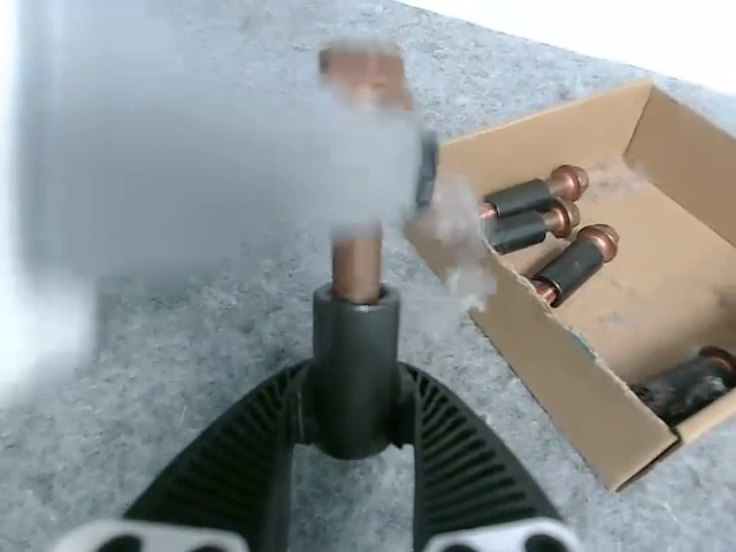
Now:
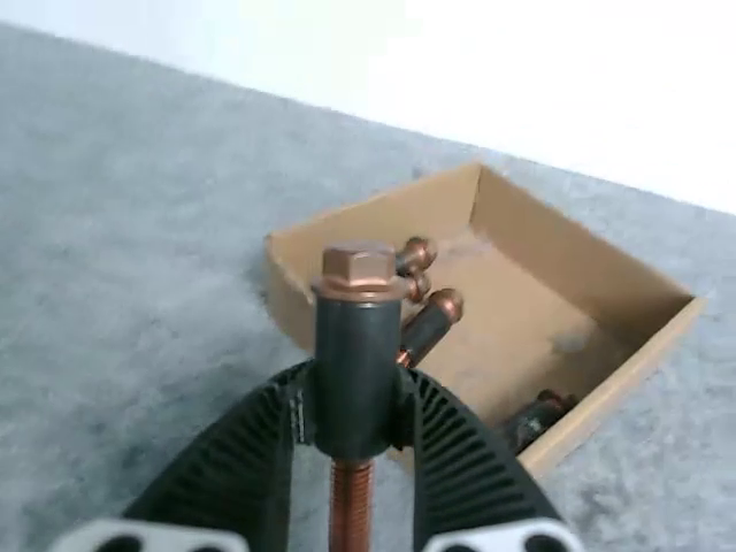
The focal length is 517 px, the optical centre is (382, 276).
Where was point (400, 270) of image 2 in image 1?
[544, 202]
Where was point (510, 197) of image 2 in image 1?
[682, 123]
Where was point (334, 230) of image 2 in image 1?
[480, 152]
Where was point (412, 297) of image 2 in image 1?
[557, 231]
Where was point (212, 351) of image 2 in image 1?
hidden
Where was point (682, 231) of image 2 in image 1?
out of view
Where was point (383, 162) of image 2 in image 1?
[524, 81]
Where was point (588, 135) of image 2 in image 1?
out of view
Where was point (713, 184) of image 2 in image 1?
out of view
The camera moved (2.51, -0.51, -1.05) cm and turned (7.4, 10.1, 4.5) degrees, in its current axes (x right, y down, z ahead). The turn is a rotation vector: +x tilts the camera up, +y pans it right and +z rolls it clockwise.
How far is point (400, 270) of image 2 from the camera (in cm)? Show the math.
Same point in image 1: (544, 202)
Lens distortion: small
Without the rotation = (544, 202) rotated by (-7.4, -10.1, -4.5) degrees = (444, 262)
Disparity in x = 444 − 400 = 44 px
Pixels from centre = 444 − 382 = 62 px
Depth = (focal length × move right − pixels from centre × move ahead) ÷ disparity = (517 × 2.51 − 62 × (-1.05)) ÷ 44 = (1297.67 − (-65.1)) ÷ 44 = 1362.77 ÷ 44 = 31.0 cm
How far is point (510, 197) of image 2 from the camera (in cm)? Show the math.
Same point in image 1: (682, 123)
Lens distortion: small
Without the rotation = (682, 123) rotated by (-7.4, -10.1, -4.5) degrees = (555, 185)
Disparity in x = 555 − 510 = 45 px
Pixels from centre = 555 − 382 = 173 px
Depth = (focal length × move right − pixels from centre × move ahead) ÷ disparity = (517 × 2.51 − 173 × (-1.05)) ÷ 45 = (1297.67 − (-181.65)) ÷ 45 = 1479.32 ÷ 45 = 32.9 cm
